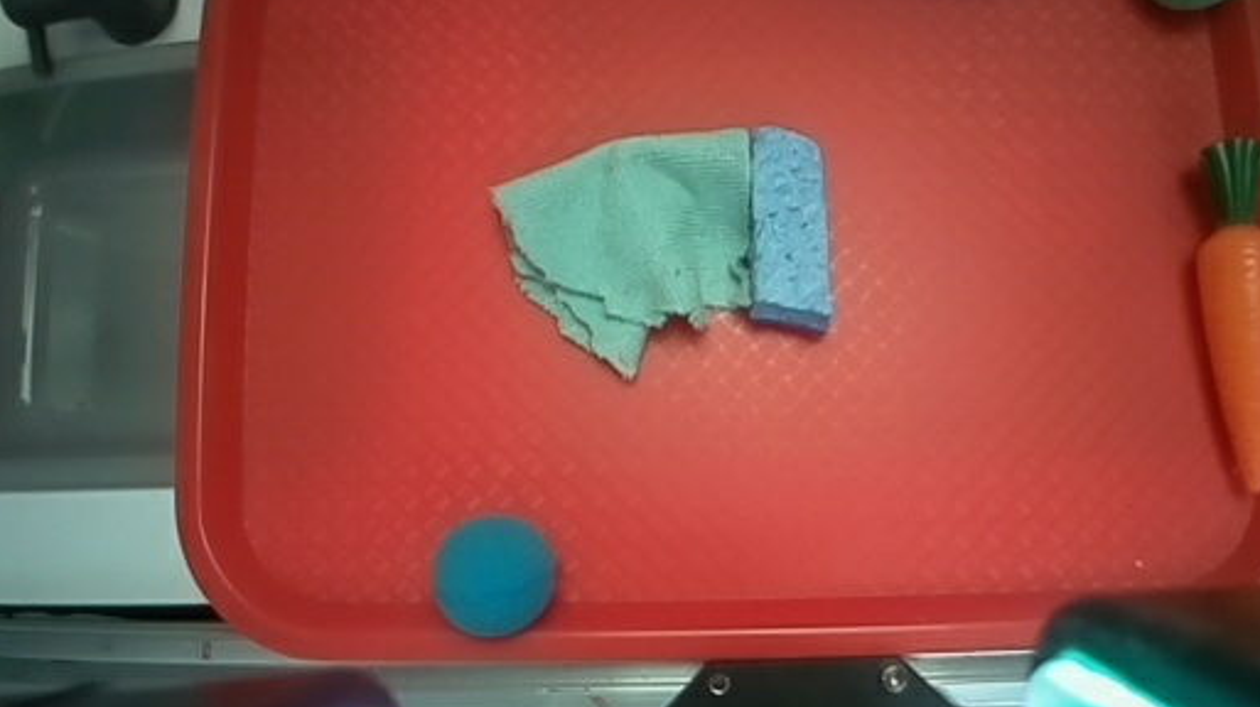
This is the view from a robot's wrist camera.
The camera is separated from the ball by 27.4cm.
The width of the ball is 4.2cm.
